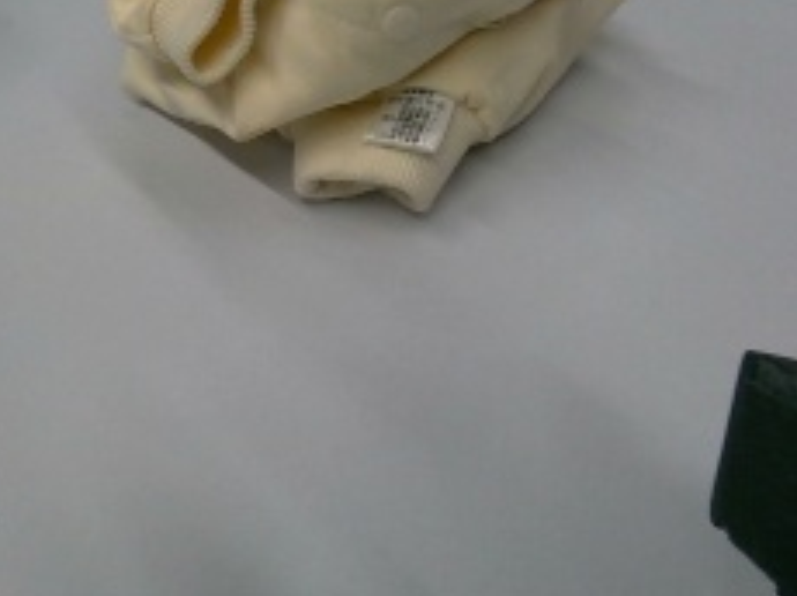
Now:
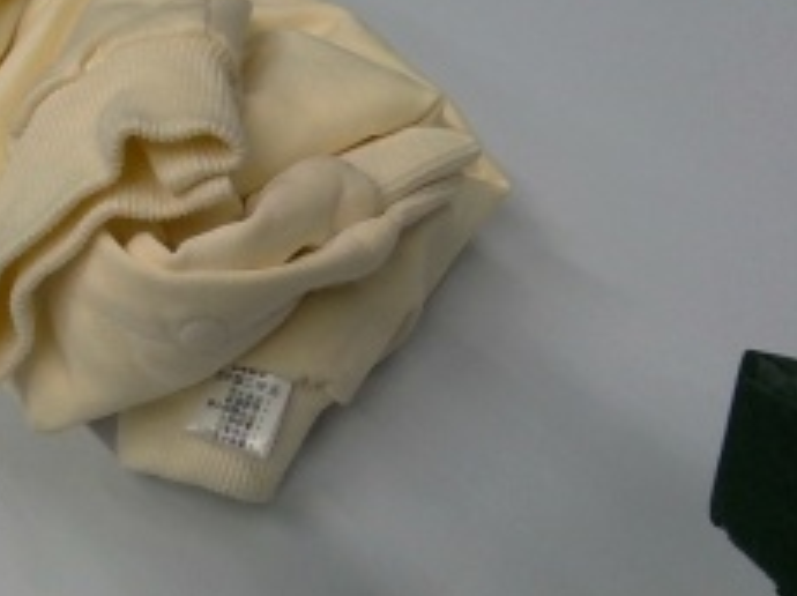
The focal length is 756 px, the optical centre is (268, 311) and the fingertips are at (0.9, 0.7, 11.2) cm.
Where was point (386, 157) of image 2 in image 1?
out of view
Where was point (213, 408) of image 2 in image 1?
[388, 120]
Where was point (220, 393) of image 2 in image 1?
[394, 109]
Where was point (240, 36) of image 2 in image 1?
out of view
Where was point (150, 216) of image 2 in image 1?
out of view
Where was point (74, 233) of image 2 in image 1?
out of view
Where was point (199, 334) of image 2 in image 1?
[399, 20]
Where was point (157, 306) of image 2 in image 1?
out of view
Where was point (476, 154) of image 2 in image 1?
out of view
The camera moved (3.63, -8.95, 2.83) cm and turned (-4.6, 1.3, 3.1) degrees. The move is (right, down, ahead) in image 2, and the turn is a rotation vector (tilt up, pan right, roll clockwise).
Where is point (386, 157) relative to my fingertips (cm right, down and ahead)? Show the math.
In image 1: out of view, so can't triangulate
Estimated depth ≈ 16.6 cm
Right of the camera = (x - centre x) × depth / focal length = (386 - 268) × 16.6 / 756 = 2.6 cm
Down from the camera = (y - centre y) × depth / focal length = (157 - 311) × 16.6 / 756 = -3.4 cm
From the fingertips = (right, down, depth) - fingertips = (2.6, -3.4, 16.6) - (0.9, 0.7, 11.2) = (1.7, -4.1, 5.4) cm
Would closing now pinch that exact spot? no
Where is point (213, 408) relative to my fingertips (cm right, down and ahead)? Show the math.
In image 1: (388, 120)
Lens distortion: small
Corrected for the turn = (388, 120) rotated by (4.6, -1.3, -3.1) degrees = (361, 49)
Disparity in y = 49 - 408 = -359 px
Pixels from centre = 49 - 311 = -262 px
Depth = (focal length × move down - pixels from centre × move ahead) / disparity = (756 × (-8.95) - (-262) × 2.83) / (-359) = (-6766.2 - (-741.46)) / (-359) = -6024.74 / (-359) = 16.8 cm
Right of the camera = (x - centre x) × depth / focal length = (213 - 268) × 16.8 / 756 = -1.2 cm
Down from the camera = (y - centre y) × depth / focal length = (408 - 311) × 16.8 / 756 = 2.2 cm
From the fingertips = (right, down, depth) - fingertips = (-1.2, 2.2, 16.8) - (0.9, 0.7, 11.2) = (-2.1, 1.5, 5.6) cm
Would closing now pinch that exact spot? no
